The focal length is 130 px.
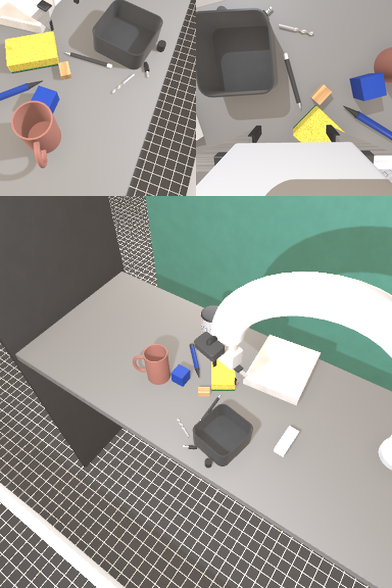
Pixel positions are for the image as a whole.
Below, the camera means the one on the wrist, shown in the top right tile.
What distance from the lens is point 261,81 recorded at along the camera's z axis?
243 mm

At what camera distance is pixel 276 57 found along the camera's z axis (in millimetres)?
238

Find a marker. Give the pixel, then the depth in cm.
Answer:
(370,122), 24.7 cm

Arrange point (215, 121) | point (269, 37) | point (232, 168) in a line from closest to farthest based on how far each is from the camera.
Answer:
point (232, 168)
point (269, 37)
point (215, 121)

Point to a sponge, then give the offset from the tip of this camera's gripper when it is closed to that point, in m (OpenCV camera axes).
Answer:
(314,126), offset (0.036, 0.016, 0.082)

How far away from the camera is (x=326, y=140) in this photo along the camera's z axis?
9.04 inches

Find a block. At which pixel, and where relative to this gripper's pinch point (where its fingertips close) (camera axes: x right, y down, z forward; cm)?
(321, 94), offset (5.1, -4.3, 9.2)

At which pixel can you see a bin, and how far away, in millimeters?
(235, 52), 235 millimeters

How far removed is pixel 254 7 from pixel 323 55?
0.153m

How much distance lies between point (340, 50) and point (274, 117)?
0.183 m

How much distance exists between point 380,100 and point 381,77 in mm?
69

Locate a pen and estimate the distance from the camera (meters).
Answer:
(292, 79), 0.238 meters

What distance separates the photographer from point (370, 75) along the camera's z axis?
215 millimetres

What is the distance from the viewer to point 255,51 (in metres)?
0.235

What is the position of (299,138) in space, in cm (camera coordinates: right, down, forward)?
(1.0, 7.3, 22.8)

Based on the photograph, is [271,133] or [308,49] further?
[271,133]

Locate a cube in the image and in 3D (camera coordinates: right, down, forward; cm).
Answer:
[368, 86], at (12.5, -1.9, 21.1)

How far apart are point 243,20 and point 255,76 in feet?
0.303

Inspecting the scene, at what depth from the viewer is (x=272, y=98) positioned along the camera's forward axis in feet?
0.826

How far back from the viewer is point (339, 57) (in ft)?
0.794

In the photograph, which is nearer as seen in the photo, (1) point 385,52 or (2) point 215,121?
(1) point 385,52

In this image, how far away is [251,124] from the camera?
0.259 meters

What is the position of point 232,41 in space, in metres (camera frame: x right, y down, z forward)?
(-0.114, -0.103, 0.232)
